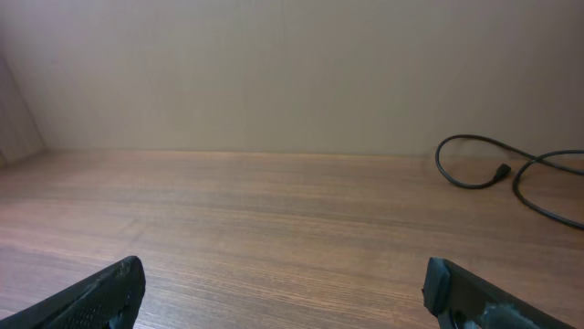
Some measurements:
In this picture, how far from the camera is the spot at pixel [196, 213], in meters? Around 0.486 m
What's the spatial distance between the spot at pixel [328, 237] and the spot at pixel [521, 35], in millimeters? Around 438 mm
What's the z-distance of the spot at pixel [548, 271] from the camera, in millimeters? Around 307 mm
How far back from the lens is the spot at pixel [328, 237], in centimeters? Around 39.6 cm
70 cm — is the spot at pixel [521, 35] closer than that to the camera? Yes
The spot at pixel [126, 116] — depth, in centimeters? Around 77.3 cm
